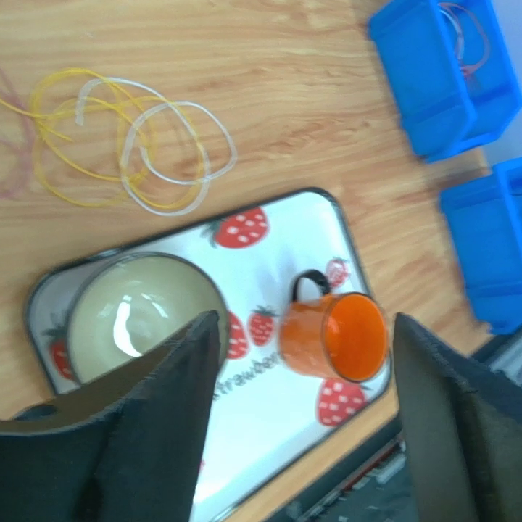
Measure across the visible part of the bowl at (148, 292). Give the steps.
Real size: about 12.1 cm
Opposite edges: (67, 324), (224, 301)
Size in the image = sqrt((224 - 67)^2 + (324 - 301)^2) = 159 px
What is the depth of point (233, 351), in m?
0.476
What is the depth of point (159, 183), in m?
0.457
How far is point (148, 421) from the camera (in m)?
0.080
